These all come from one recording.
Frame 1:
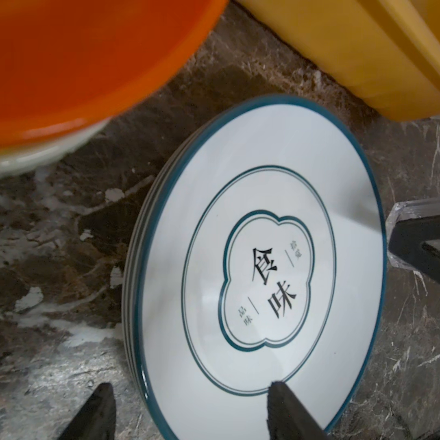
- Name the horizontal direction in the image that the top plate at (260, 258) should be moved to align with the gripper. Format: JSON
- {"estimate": "left"}
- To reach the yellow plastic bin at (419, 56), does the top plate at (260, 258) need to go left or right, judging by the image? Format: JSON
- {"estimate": "right"}
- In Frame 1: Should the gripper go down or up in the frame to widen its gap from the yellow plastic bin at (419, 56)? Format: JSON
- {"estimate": "down"}
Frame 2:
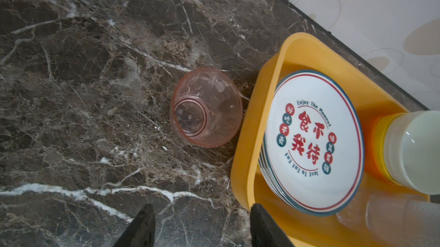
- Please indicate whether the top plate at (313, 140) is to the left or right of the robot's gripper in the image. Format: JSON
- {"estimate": "right"}
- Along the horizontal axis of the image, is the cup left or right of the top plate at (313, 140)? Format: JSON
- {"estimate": "left"}
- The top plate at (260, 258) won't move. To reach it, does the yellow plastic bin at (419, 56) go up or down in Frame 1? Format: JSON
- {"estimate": "down"}
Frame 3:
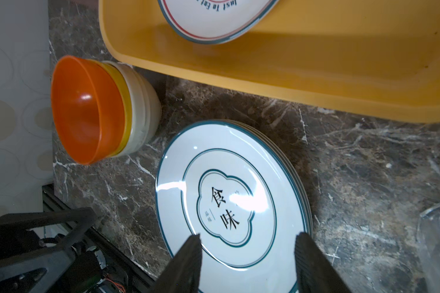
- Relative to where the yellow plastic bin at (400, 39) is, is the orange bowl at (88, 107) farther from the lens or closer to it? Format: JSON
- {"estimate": "farther"}
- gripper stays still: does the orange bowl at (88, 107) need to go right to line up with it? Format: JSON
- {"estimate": true}
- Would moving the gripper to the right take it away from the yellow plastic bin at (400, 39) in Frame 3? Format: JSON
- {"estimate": false}
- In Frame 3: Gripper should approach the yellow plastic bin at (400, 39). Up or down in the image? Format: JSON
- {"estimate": "up"}
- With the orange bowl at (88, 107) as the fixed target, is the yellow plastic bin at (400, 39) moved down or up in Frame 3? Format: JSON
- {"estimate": "down"}
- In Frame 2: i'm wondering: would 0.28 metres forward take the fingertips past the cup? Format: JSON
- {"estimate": true}
